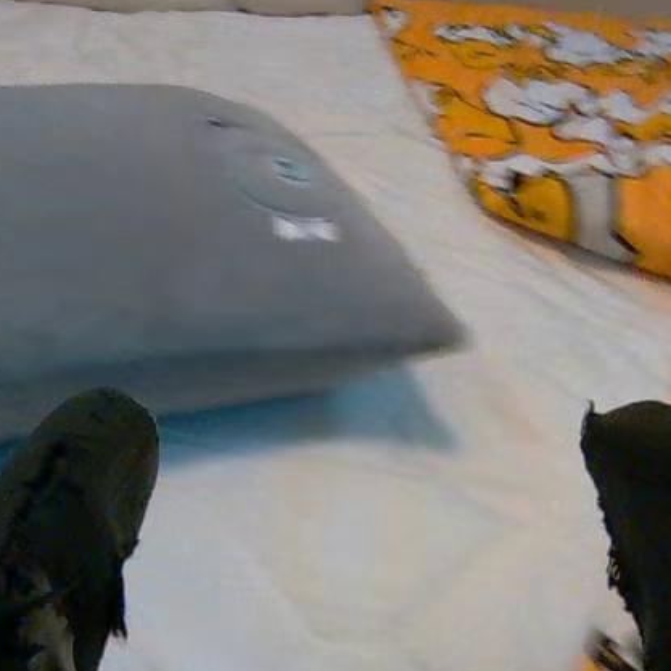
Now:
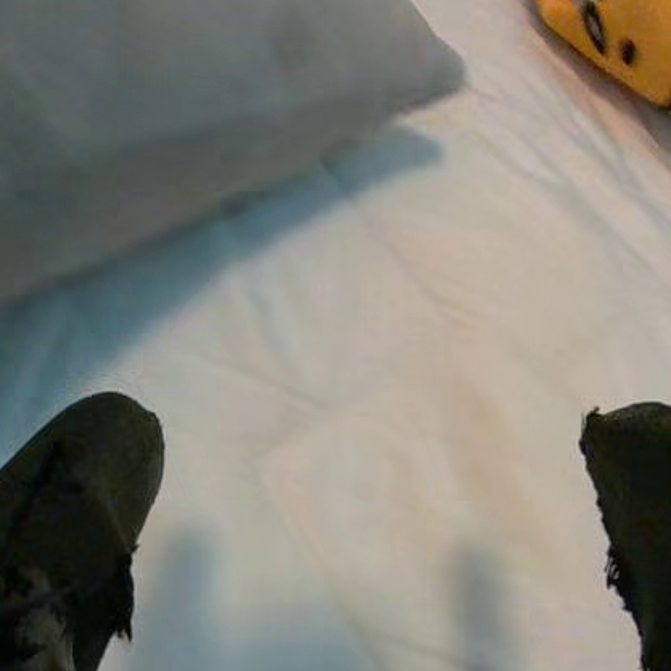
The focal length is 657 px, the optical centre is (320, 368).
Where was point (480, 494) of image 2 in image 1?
[509, 422]
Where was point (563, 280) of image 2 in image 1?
[532, 328]
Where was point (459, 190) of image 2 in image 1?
[462, 295]
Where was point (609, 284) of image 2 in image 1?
[558, 327]
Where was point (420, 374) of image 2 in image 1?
[463, 375]
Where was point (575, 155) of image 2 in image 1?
[524, 271]
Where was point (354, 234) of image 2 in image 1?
hidden
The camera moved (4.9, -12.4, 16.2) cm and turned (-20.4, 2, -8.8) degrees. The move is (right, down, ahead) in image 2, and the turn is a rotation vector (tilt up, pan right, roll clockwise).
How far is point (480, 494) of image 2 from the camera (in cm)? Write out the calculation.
In image 1: (509, 422)
Lens distortion: small
Without the rotation = (509, 422) rotated by (20.4, -2, 8.8) degrees = (497, 213)
Disparity in y = 213 − 494 = -281 px
Pixels from centre = 213 − 368 = -155 px
Depth = (focal length × move down − pixels from centre × move ahead) / disparity = (657 × (-12.4) − (-155) × 16.2) / (-281) = (-8146.8 − (-2511)) / (-281) = -5635.8 / (-281) = 20.1 cm
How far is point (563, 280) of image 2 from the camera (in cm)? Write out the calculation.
In image 1: (532, 328)
Lens distortion: small
Without the rotation = (532, 328) rotated by (20.4, -2, 8.8) degrees = (546, 115)
Disparity in y = 115 − 280 = -165 px
Pixels from centre = 115 − 368 = -253 px
Depth = (focal length × move down − pixels from centre × move ahead) / disparity = (657 × (-12.4) − (-253) × 16.2) / (-165) = (-8146.8 − (-4098.6)) / (-165) = -4048.2 / (-165) = 24.5 cm
